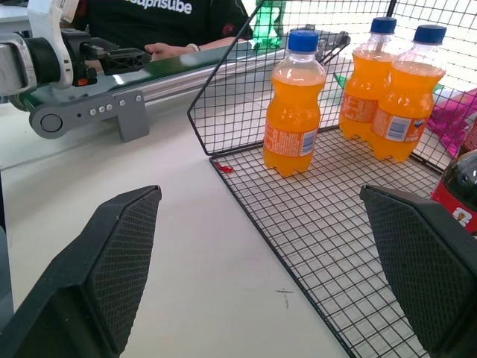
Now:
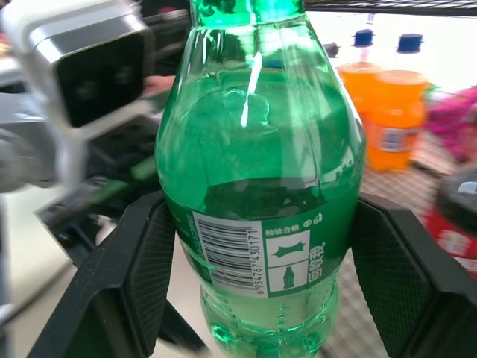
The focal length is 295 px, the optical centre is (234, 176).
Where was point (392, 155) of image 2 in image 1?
[395, 145]
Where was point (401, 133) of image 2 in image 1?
[407, 124]
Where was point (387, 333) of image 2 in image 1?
on the gripper
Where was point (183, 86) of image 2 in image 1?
moved
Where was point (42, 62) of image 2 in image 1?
out of view
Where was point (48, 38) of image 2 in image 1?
out of view
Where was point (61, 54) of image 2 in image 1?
out of view
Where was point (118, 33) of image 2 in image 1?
out of view
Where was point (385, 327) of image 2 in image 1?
on the gripper
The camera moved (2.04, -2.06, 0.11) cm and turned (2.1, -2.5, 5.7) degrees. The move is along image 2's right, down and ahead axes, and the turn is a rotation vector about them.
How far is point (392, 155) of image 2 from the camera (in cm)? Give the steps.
Same point in image 1: (395, 145)
Lens distortion: small
Corrected for the turn = (395, 145) rotated by (-2.1, 2.5, -5.7) degrees = (408, 138)
Parallax in y = 138 - 155 = -17 px
Pixels from centre = 138 - 176 = -38 px
Depth = (focal length · move down - pixels from centre · move ahead) / parallax = (295 · (-2.06) - (-38) · 0.11) / (-17) = (-607.7 - (-4.18)) / (-17) = -603.52 / (-17) = 35.5 cm
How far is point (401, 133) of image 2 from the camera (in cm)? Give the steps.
Same point in image 1: (407, 124)
Lens distortion: small
Corrected for the turn = (407, 124) rotated by (-2.1, 2.5, -5.7) degrees = (418, 116)
Parallax in x = 418 - 401 = 17 px
Pixels from centre = 418 - 234 = 184 px
Depth = (focal length · move right - pixels from centre · move ahead) / parallax = (295 · 2.04 - 184 · 0.11) / 17 = (601.8 - 20.24) / 17 = 581.56 / 17 = 34.2 cm
